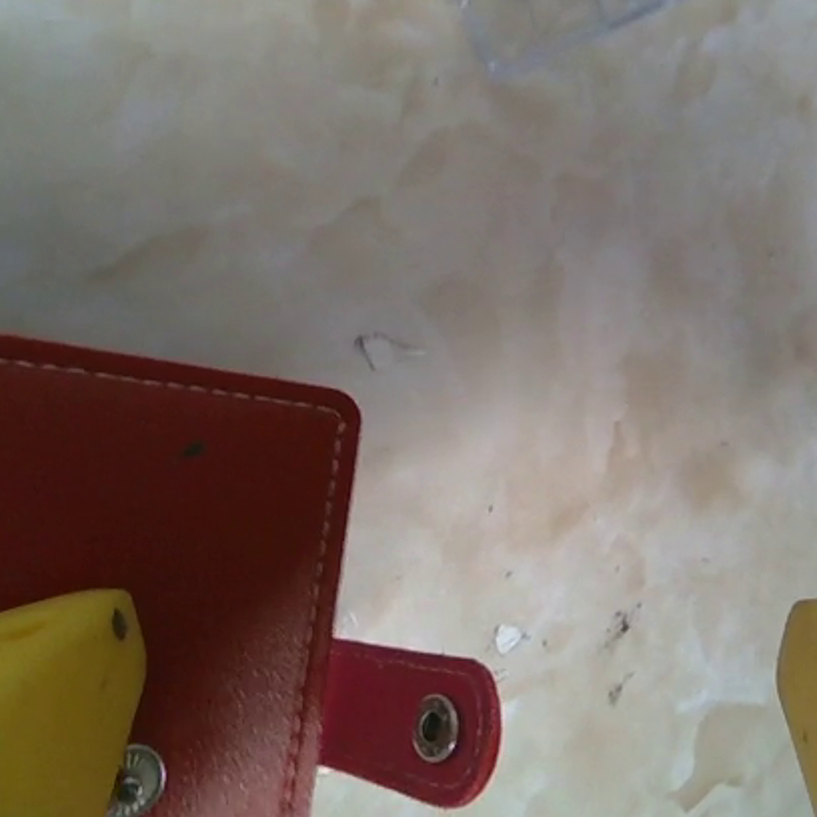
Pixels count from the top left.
From this vantage point, how far off is the red card holder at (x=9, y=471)?
a) 3.6 inches
b) 6.5 inches
c) 11.5 inches
d) 2.0 inches

a

As viewed from the wrist camera, by how much is the red card holder above or below the gripper's line?

up by 0.7 inches

Tell me whether the red card holder is left or right of the end effector.
a) left
b) right

a

